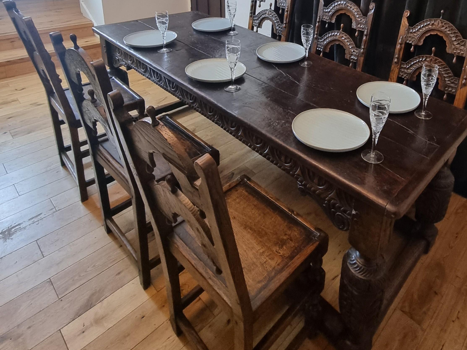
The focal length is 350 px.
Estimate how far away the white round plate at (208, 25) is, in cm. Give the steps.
Edges: (191, 24), (231, 24)
Physical span ≈ 22.7 cm
Span in the image = 231 - 191 = 40 px
Distance = focal length · physical span / span in the image = 350 · 22.7 / 40 = 198.6 cm
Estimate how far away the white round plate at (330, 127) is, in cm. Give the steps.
Edges: (292, 124), (370, 135)
Physical span ≈ 25.5 cm
Span in the image = √((370 - 292)² + (135 - 124)²) = 79 px
Distance = focal length · physical span / span in the image = 350 · 25.5 / 79 = 113.0 cm
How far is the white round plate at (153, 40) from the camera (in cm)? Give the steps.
Edges: (123, 38), (176, 38)
Physical span ≈ 27.1 cm
Span in the image = 176 - 123 = 53 px
Distance = focal length · physical span / span in the image = 350 · 27.1 / 53 = 179.0 cm
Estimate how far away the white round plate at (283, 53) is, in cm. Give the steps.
Edges: (256, 51), (305, 53)
Physical span ≈ 23.6 cm
Span in the image = √((305 - 256)² + (53 - 51)²) = 49 px
Distance = focal length · physical span / span in the image = 350 · 23.6 / 49 = 168.6 cm
